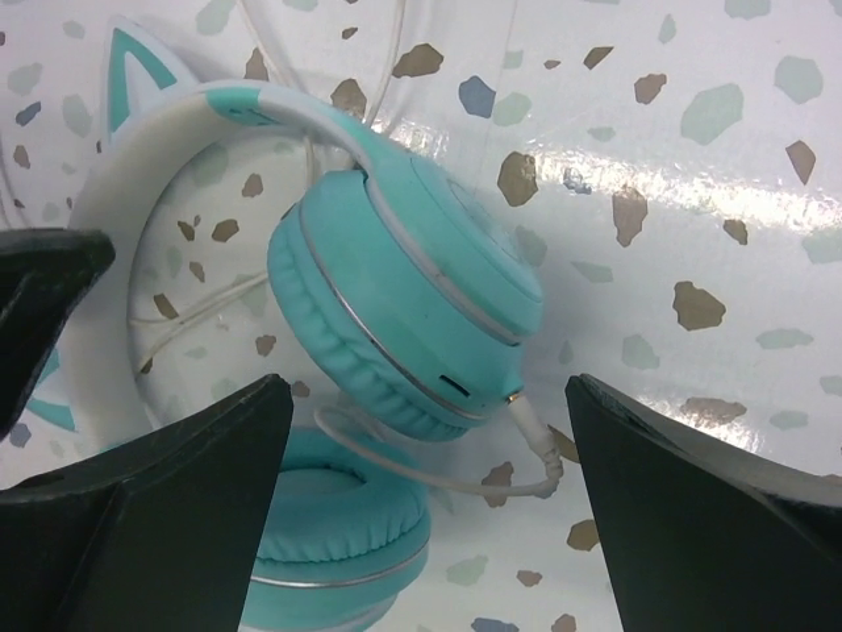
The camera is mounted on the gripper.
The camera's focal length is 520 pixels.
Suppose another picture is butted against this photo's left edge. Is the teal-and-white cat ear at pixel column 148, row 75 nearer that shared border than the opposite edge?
yes
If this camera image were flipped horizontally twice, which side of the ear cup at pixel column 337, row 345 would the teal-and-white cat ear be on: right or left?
left
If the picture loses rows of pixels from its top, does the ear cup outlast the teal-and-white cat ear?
yes
